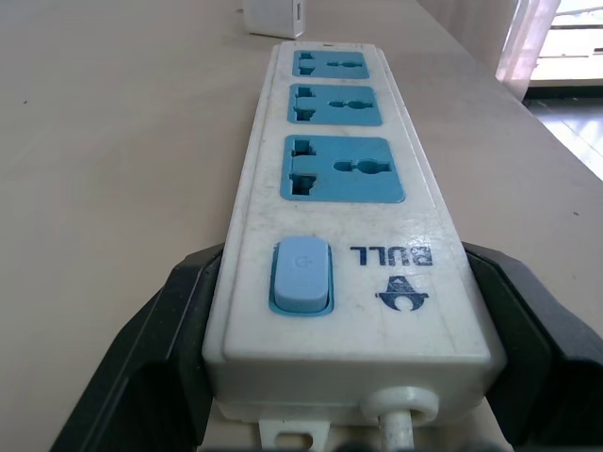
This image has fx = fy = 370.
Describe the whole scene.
A long white power strip with three blue socket panels lies on a plain, light-coloured surface, between two black gripper fingers. Part of another white object is visible beyond its far end. Bright light comes in at the upper right, next to a pale curtain.
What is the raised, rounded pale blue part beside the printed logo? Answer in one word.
Switch
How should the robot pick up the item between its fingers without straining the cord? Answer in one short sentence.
Grip it by the sides of its hard casing and don't pull on the cord.
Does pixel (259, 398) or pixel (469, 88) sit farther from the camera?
pixel (469, 88)
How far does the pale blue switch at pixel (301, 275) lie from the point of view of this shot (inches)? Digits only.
2.9
